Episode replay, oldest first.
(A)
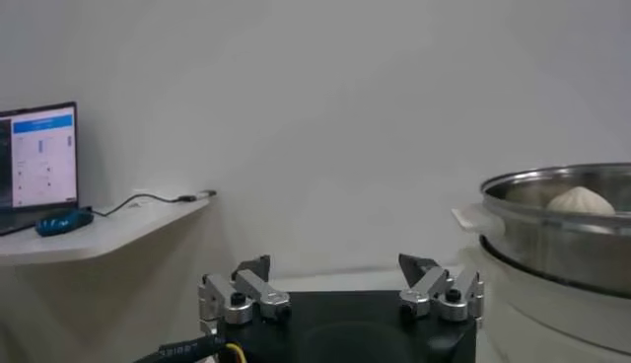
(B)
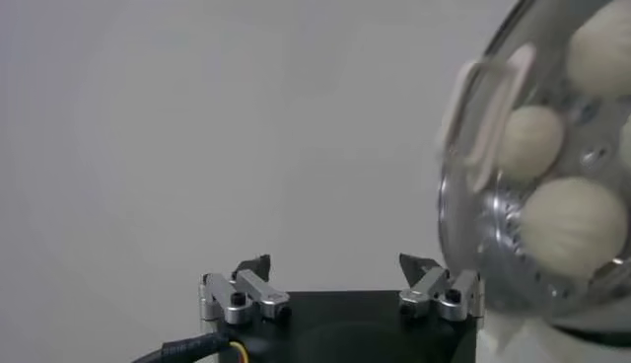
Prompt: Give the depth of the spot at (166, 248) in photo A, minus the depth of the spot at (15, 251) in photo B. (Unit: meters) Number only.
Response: 0.19

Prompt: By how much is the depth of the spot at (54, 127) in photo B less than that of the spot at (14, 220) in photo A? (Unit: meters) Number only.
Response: 0.11

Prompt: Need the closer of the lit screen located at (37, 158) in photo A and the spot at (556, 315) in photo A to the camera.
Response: spot at (556, 315) in photo A

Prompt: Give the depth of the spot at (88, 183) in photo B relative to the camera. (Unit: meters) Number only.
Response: 0.58

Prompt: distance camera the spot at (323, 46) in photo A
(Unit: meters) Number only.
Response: 0.67

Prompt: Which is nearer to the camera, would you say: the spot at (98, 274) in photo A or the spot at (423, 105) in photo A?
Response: spot at (423, 105) in photo A

